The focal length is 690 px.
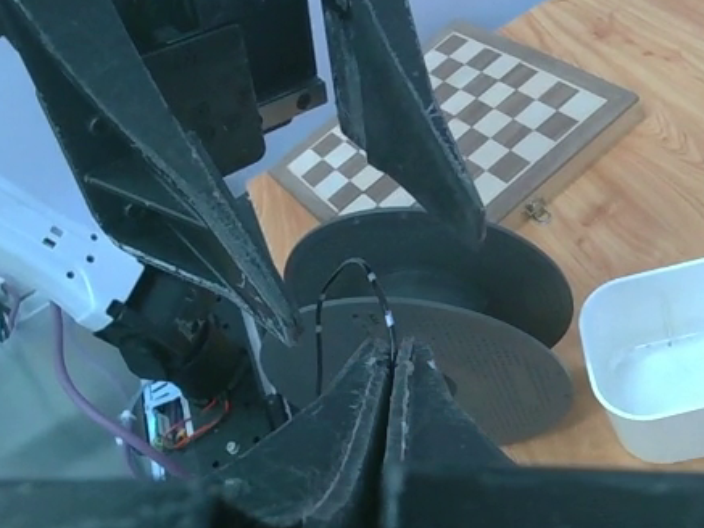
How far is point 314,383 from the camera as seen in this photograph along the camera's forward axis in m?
0.45

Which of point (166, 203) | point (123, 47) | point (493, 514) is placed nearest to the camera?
point (493, 514)

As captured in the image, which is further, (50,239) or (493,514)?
(50,239)

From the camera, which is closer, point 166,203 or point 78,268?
point 166,203

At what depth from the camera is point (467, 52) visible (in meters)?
0.76

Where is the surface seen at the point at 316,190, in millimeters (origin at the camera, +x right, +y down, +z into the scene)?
(-35, -76, 730)

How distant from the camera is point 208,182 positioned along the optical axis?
0.571 ft

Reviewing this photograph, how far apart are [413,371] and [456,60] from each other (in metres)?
0.69

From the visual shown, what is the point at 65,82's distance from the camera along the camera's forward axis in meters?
0.18

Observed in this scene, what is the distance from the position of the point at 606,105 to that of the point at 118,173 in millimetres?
530

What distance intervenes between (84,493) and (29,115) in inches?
31.99

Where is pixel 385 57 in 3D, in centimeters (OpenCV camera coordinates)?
(1.0, -5.9, 19.9)

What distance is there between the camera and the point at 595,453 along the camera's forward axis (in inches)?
18.14

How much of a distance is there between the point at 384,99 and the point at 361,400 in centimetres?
12.5

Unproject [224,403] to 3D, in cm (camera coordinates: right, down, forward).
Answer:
(-11.1, 12.4, 62.6)

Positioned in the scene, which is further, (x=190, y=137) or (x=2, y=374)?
(x=2, y=374)

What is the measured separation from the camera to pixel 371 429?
9.7 cm

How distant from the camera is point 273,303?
17.5cm

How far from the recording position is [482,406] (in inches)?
17.51

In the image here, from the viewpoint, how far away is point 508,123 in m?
0.66

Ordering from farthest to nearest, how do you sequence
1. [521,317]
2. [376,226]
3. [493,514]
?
[521,317] > [376,226] > [493,514]

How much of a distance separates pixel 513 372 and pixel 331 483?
1.129 feet

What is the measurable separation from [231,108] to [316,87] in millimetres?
37
